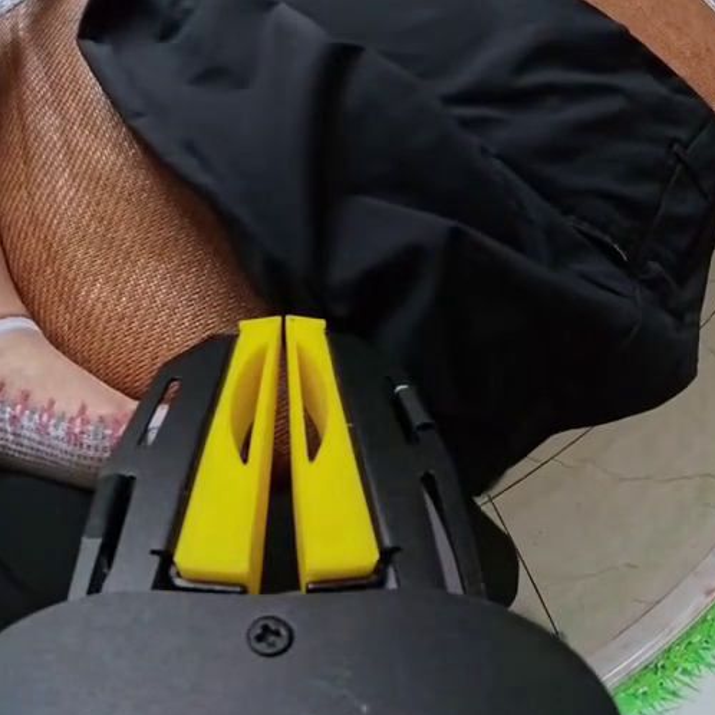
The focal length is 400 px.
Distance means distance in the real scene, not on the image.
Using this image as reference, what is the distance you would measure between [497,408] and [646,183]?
1.071ft

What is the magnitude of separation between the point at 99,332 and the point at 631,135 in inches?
25.37

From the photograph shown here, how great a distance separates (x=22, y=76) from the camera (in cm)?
35.9

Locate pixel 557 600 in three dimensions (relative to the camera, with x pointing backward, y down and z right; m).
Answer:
(-1.169, 0.835, 0.714)

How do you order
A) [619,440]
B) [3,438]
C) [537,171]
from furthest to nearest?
[619,440], [537,171], [3,438]

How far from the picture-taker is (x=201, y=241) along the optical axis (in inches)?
14.21

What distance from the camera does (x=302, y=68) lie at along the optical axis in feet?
1.100

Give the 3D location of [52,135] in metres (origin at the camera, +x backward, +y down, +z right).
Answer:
(-0.360, -0.281, -0.379)

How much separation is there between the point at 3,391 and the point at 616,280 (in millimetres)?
620

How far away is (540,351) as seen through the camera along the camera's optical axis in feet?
1.178

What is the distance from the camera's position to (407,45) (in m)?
0.395

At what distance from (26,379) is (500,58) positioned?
2.071ft

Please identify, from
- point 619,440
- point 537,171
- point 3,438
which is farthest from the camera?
point 619,440

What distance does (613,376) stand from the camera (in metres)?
0.382

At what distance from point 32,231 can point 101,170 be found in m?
0.114

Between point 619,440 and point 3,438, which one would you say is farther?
point 619,440

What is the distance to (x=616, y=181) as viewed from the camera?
37.8cm

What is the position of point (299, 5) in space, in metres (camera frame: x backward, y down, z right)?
(-0.396, -0.459, -0.060)

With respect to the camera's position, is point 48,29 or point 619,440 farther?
point 619,440

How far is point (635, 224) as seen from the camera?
37.9 centimetres

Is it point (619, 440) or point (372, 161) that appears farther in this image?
point (619, 440)

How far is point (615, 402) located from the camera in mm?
397

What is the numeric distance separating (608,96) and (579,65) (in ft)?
0.178
